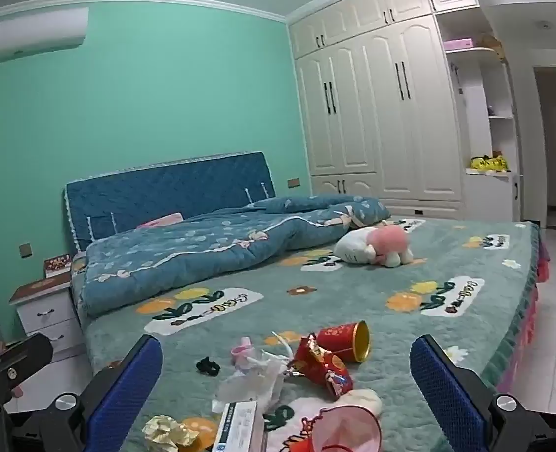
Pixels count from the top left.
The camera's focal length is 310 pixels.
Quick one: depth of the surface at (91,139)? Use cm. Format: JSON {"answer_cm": 189.4}
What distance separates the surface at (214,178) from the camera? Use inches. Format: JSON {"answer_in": 98.5}
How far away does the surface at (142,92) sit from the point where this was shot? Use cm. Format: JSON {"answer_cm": 211.4}
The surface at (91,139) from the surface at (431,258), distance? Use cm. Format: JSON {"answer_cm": 225.3}
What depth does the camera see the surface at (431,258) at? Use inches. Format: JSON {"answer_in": 37.4}
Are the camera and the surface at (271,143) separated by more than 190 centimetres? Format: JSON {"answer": true}
